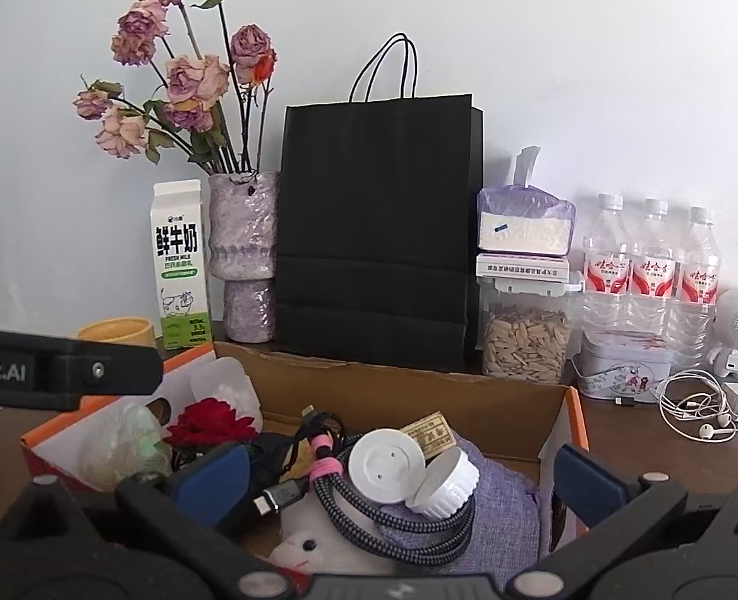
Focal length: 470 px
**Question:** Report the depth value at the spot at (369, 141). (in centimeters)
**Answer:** 53.9 centimeters.

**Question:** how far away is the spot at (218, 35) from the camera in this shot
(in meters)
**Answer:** 0.688 meters.

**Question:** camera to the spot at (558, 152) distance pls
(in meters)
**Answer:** 0.549 meters.

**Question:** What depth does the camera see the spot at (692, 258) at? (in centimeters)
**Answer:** 47.7 centimeters.

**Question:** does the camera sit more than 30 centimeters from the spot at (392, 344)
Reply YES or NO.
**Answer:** YES.

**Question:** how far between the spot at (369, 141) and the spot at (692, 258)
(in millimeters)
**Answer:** 420 millimeters.

